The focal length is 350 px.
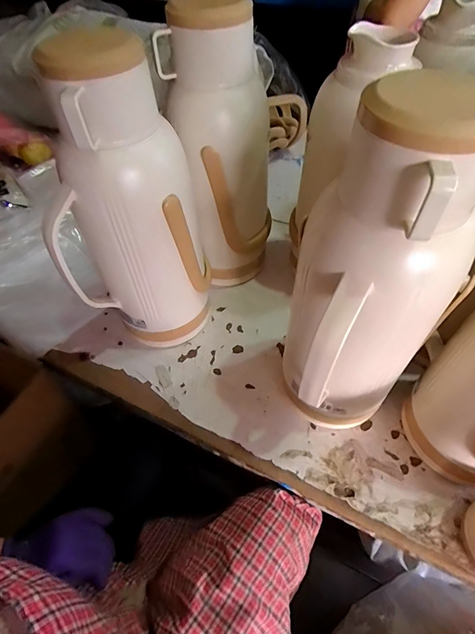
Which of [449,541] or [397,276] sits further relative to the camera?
[449,541]

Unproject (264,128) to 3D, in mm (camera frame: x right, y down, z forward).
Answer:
(37, -262, 493)

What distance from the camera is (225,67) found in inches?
16.42

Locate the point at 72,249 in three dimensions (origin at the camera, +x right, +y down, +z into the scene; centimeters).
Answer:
(-34.2, -13.9, 73.4)

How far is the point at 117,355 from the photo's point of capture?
24.50 inches

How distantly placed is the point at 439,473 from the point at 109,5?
2.006 metres

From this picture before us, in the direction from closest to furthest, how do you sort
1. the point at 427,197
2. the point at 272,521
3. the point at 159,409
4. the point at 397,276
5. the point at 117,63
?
the point at 427,197 → the point at 397,276 → the point at 117,63 → the point at 272,521 → the point at 159,409

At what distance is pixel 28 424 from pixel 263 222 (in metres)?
0.521

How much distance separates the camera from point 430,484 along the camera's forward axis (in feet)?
1.568

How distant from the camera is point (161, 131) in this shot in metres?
0.383

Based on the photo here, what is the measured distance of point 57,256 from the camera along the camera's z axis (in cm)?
42.8

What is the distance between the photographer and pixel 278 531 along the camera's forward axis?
46.7 cm

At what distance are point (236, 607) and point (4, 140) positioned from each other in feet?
3.644

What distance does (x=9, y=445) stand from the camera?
1.835 ft

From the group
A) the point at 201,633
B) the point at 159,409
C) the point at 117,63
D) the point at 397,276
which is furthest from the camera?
the point at 159,409

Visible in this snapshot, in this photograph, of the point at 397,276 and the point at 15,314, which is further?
the point at 15,314

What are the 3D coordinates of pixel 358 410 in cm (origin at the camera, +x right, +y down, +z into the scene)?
(15.9, 12.2, 46.5)

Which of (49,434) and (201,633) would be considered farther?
(49,434)

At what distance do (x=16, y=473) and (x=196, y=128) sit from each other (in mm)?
612

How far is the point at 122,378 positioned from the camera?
1.947 feet

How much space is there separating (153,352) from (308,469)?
1.034 feet

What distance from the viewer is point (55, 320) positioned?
671mm

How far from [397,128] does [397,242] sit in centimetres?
7.8
